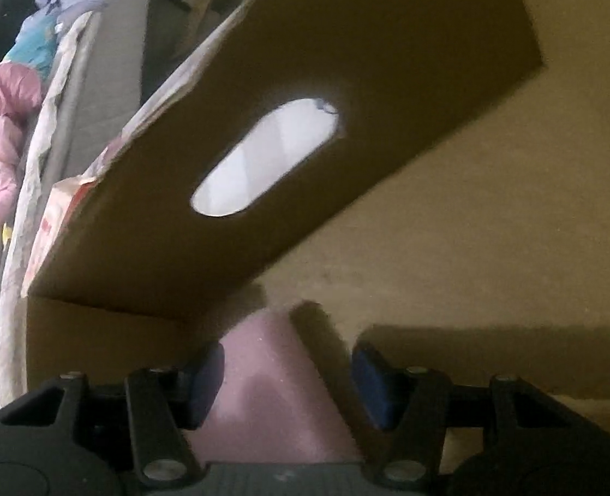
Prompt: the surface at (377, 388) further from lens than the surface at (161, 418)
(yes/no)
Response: yes

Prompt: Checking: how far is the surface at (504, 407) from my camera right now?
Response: 7.4 cm

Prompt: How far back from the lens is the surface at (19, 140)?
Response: 78.2 cm

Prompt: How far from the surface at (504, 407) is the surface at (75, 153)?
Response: 86.6 cm

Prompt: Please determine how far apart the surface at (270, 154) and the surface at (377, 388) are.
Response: 15.2 cm

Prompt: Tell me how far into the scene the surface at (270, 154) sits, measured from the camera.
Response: 21.7 cm

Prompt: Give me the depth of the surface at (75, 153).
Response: 73.3 cm

